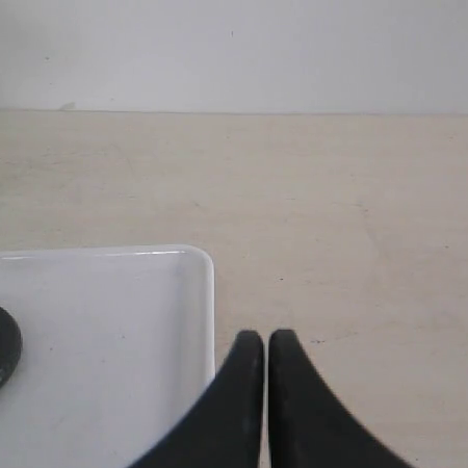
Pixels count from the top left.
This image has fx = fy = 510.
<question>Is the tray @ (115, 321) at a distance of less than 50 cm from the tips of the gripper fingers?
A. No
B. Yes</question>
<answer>B.</answer>
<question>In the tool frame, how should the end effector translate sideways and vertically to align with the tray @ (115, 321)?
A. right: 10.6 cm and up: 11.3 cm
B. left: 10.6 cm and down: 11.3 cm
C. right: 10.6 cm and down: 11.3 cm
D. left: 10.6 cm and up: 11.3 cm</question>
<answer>B.</answer>
